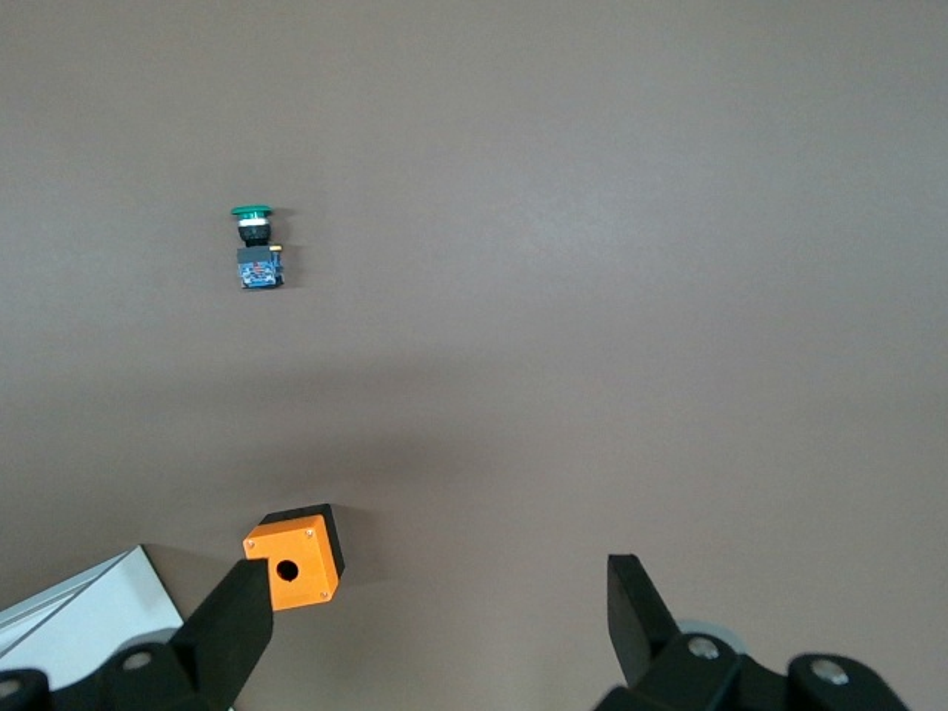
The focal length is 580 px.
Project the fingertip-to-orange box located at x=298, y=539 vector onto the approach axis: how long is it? ~0.376m
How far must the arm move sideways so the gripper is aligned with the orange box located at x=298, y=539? left by 0.159m
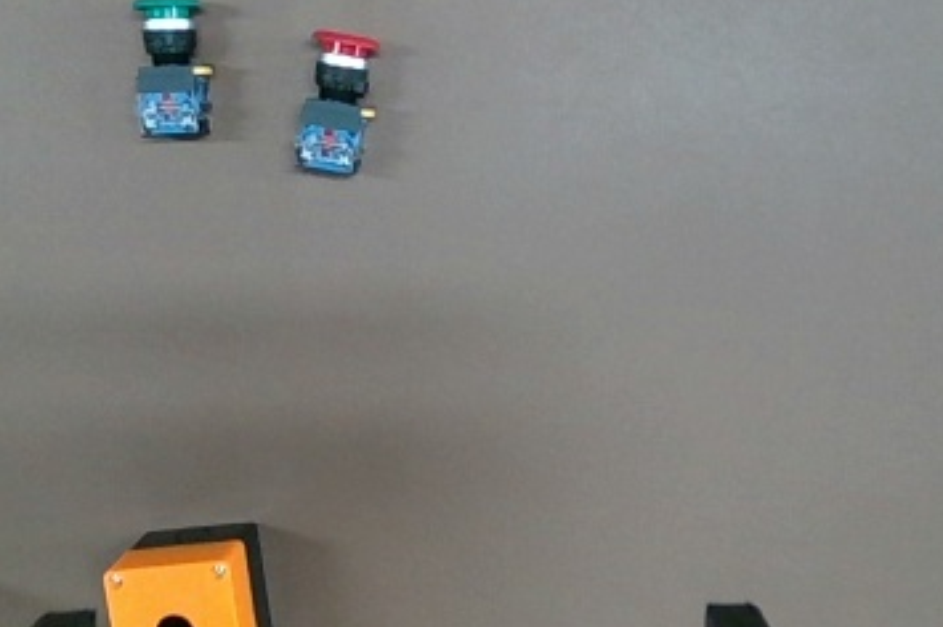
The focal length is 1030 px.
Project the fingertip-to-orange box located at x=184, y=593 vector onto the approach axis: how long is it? ~0.387m
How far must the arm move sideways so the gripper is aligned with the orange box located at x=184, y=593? left by 0.144m
